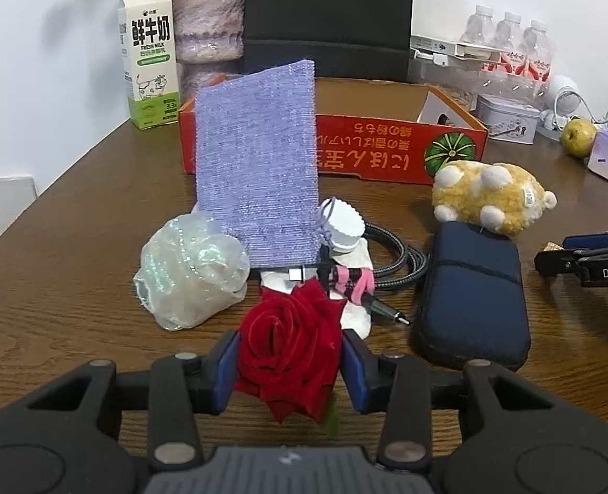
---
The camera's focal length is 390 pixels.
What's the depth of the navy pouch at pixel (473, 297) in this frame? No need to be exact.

Estimated at 9 inches.

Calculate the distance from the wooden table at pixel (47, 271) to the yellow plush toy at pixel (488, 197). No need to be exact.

Just about 14 inches.

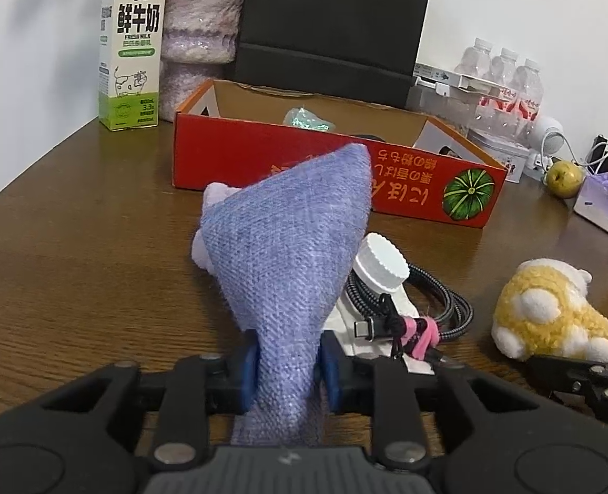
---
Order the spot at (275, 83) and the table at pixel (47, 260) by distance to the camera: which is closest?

The table at pixel (47, 260) is closest.

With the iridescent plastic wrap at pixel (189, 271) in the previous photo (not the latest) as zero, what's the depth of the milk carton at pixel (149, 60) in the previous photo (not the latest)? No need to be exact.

About 12 inches further away.

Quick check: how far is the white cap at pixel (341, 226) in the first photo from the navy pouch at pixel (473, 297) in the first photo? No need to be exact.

About 4 inches.

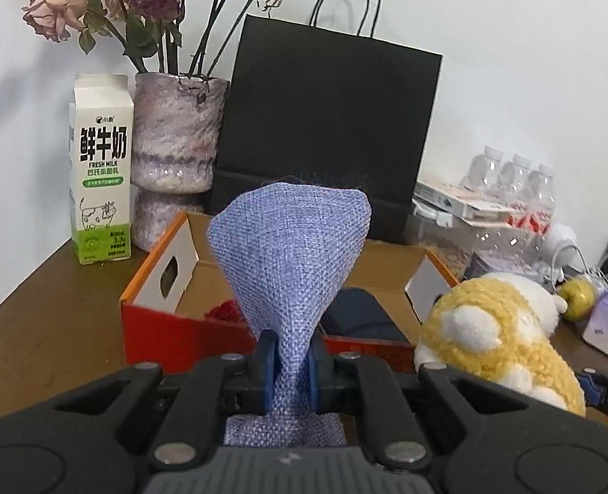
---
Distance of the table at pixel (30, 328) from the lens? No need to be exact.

Estimated at 12 inches.

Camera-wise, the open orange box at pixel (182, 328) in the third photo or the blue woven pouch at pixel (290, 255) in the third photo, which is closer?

The blue woven pouch, by the look of it.

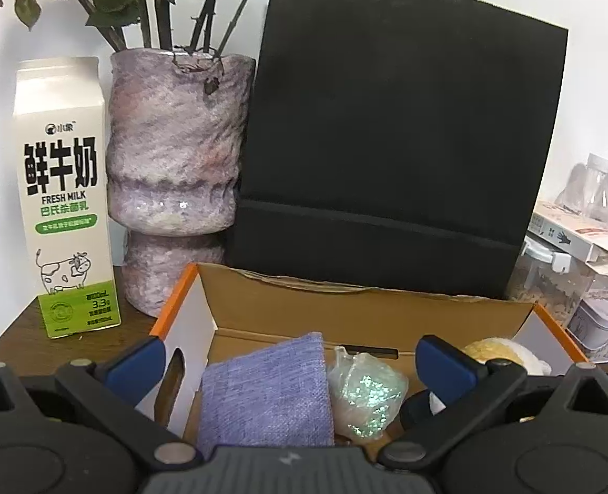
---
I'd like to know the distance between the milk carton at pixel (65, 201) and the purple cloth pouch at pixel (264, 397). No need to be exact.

My estimate is 8 inches.

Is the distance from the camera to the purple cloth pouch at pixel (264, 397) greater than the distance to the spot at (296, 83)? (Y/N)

N

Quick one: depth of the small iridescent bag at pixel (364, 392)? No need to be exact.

That's 9 inches.

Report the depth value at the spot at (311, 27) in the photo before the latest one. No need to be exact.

Its depth is about 17 inches.

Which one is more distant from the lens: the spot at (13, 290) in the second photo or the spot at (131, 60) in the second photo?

The spot at (131, 60) in the second photo lies farther out.

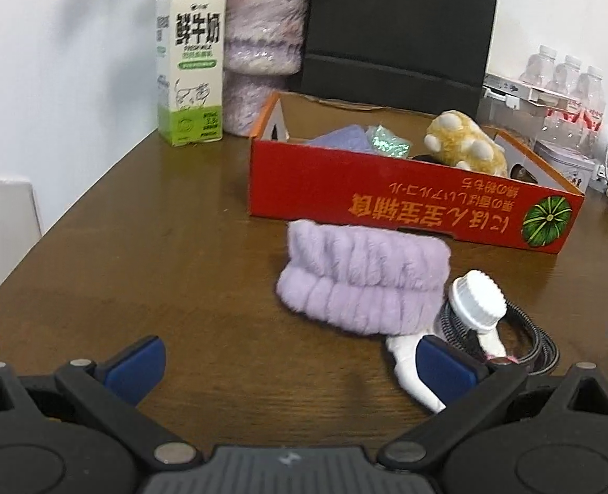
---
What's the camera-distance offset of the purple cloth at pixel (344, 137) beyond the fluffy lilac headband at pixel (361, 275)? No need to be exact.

About 8 inches further away.

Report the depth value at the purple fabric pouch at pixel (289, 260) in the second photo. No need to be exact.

Its depth is about 6 inches.

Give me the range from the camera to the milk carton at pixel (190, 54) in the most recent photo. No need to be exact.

Its depth is about 17 inches.

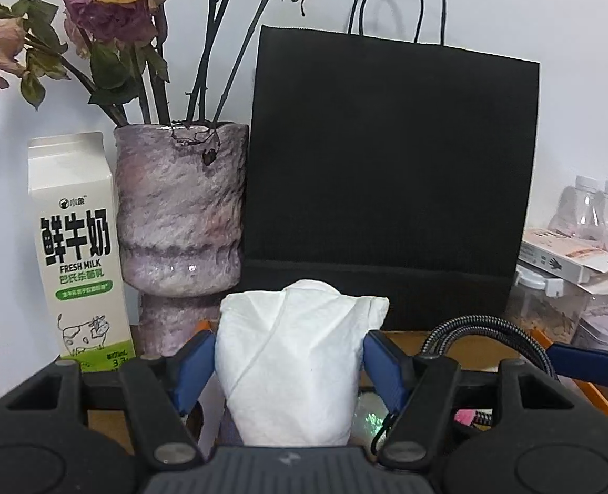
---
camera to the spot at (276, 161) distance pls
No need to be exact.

The camera is 12 inches from the spot at (276, 161).

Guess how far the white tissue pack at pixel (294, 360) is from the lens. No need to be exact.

Around 5 inches.

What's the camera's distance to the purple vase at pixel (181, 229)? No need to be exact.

It's about 12 inches away.

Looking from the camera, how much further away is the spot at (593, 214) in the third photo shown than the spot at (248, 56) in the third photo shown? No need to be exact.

Depth difference is 9 inches.

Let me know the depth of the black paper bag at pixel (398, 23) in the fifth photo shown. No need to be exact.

Depth: 18 inches.

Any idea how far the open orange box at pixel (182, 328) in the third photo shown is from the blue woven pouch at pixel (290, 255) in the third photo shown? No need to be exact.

approx 6 inches

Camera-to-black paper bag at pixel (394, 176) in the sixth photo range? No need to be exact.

About 12 inches.

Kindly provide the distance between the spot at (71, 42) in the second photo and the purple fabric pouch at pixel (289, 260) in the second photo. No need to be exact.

Estimated: 26 inches.

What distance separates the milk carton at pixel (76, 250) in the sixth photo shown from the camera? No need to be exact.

About 11 inches from the camera.

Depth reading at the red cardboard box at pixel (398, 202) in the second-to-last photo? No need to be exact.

The depth is 13 inches.

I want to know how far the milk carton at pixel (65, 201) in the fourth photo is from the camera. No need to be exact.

Roughly 10 inches from the viewpoint.

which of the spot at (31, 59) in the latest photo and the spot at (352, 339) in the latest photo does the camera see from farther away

The spot at (31, 59) in the latest photo lies farther out.

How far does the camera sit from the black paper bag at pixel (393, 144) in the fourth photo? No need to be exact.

It's roughly 12 inches from the lens.

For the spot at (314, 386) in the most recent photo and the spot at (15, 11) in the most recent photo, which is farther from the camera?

The spot at (15, 11) in the most recent photo is farther.

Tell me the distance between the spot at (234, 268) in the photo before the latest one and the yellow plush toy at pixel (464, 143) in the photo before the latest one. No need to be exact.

Best guess: 10 inches.

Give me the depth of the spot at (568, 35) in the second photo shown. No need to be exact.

Looks like 23 inches.

